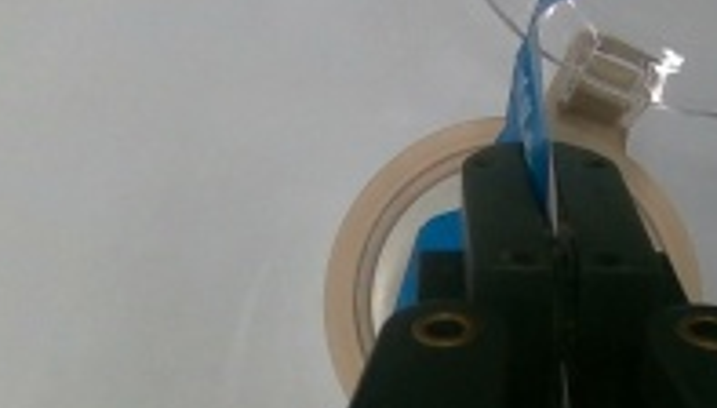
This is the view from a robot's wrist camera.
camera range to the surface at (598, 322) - 9 centimetres
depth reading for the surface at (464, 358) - 7 centimetres
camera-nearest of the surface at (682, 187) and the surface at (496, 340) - the surface at (496, 340)
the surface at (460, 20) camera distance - 27 centimetres
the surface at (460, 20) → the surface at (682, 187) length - 10 centimetres
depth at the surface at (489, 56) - 27 centimetres
